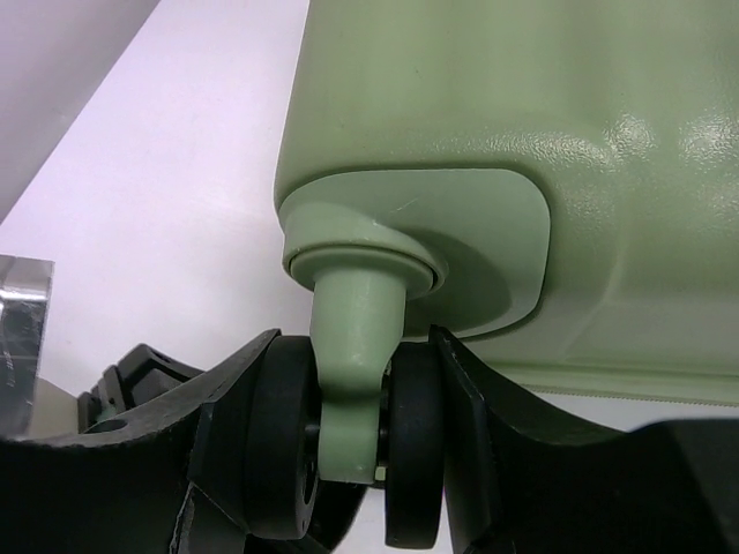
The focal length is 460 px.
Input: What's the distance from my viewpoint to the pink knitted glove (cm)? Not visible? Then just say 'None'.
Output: None
Input: How far from point (x=35, y=203) is point (x=695, y=167) (cm)?
Output: 57.5 cm.
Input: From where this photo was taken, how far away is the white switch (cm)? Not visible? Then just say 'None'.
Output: None
Input: Given point (x=351, y=390) and point (x=163, y=57), return the one closer to the camera.
Output: Point (x=351, y=390).
